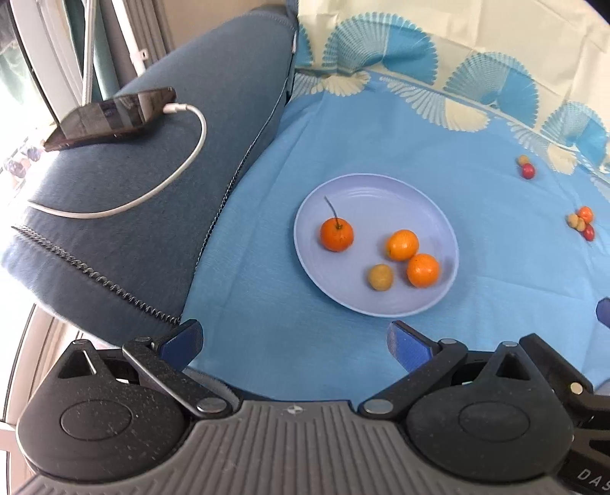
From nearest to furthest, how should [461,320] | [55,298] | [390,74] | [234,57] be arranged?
[55,298], [461,320], [234,57], [390,74]

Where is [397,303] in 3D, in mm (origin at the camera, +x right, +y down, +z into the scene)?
(104, 50, 279)

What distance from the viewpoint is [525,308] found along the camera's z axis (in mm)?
272

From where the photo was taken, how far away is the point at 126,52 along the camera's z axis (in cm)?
47.5

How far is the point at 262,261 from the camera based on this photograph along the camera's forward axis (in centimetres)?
29.7

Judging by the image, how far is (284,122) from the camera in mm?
454

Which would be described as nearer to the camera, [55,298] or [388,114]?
[55,298]

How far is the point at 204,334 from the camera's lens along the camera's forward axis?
0.782 ft

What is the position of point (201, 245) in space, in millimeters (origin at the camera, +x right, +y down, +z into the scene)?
(-95, -10, 269)

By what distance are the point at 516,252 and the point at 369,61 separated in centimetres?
46.6

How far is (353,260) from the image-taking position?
1.014 feet

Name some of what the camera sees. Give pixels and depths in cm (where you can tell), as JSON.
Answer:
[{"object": "white cable", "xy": [196, 153]}, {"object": "phone", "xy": [110, 118], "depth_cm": 20.5}]

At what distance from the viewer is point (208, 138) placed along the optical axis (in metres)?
0.264

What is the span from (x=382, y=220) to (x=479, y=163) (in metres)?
0.255

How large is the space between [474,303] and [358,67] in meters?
0.510

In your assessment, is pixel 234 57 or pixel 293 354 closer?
pixel 293 354

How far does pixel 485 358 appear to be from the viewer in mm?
79

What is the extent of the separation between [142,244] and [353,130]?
373 millimetres
